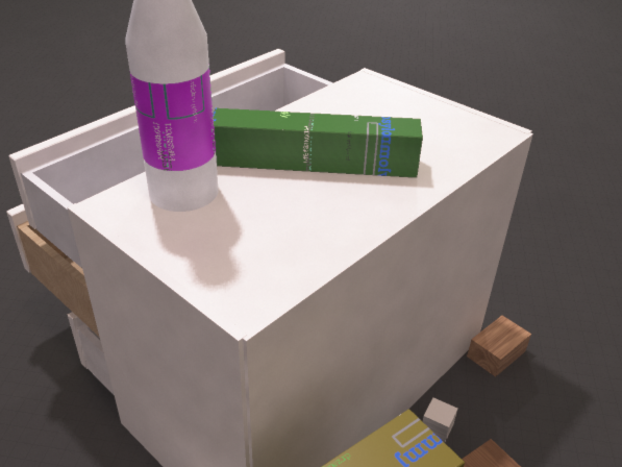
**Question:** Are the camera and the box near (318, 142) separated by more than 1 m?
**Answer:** No.

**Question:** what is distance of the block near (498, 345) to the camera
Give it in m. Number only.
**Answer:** 0.794

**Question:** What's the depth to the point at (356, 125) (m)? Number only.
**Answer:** 0.578

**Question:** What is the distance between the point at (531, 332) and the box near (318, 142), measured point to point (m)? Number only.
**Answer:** 0.447

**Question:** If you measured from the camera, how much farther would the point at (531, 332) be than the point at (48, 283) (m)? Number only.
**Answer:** 0.126

